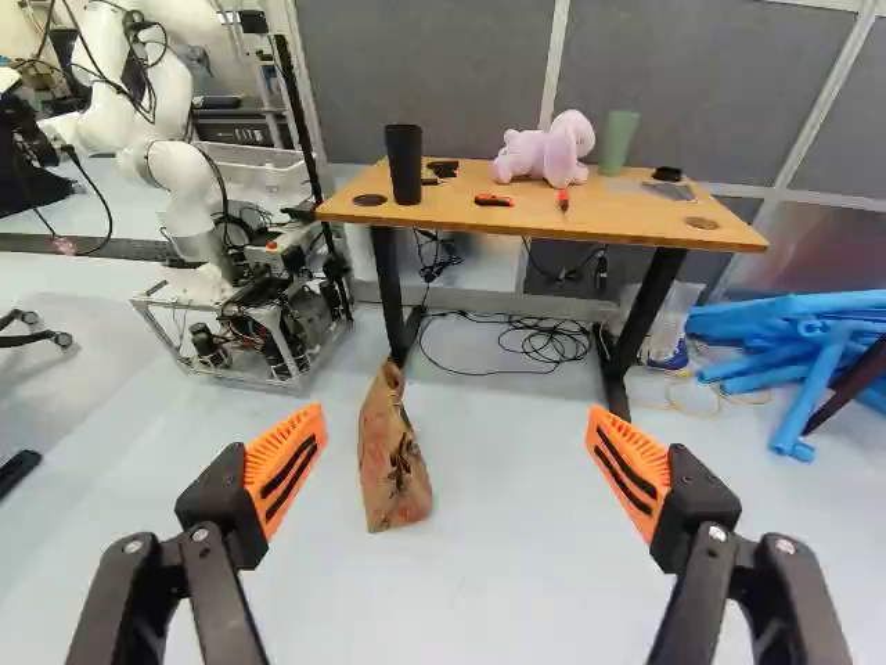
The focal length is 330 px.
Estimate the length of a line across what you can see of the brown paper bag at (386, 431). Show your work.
True size ≈ 42.8 cm
Edge pixels: (376, 373), (402, 525)
Size in pixels = √((402 − 376)² + (525 − 373)²) = 154 px
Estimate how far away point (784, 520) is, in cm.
93.9
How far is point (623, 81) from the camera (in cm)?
103.8
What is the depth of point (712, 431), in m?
1.179
